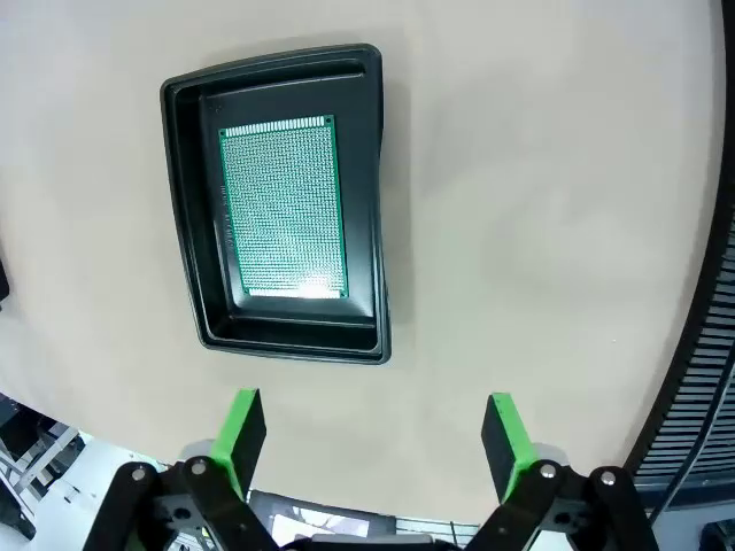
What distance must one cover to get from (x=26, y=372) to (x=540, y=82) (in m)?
0.687

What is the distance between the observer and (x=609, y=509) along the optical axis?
0.074 m

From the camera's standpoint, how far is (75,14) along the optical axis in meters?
0.230

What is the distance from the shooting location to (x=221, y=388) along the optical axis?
344mm

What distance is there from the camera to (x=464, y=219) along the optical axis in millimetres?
243

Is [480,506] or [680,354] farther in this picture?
[480,506]

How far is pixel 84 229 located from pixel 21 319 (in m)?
0.229

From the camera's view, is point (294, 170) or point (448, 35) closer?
point (448, 35)

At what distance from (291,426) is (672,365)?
31.7 cm

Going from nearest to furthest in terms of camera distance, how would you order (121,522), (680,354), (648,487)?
(121,522)
(680,354)
(648,487)

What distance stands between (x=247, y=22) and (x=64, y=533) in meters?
0.783

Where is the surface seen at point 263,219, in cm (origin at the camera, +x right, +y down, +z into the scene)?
(-7.0, -4.5, 27.0)

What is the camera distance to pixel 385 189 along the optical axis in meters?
0.247

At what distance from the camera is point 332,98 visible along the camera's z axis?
9.04 inches

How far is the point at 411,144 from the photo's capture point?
23.2cm

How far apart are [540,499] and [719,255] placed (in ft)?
0.746

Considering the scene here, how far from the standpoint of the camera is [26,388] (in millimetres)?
465

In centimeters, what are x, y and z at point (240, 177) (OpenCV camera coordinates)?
(-8.5, -7.3, 26.2)

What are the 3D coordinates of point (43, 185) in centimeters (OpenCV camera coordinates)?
(-31.6, -9.8, 30.4)

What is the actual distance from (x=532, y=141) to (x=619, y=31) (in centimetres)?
9.3

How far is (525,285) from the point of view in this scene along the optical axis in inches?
9.86

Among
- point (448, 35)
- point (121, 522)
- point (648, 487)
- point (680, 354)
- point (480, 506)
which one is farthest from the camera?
point (480, 506)

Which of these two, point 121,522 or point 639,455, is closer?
point 121,522
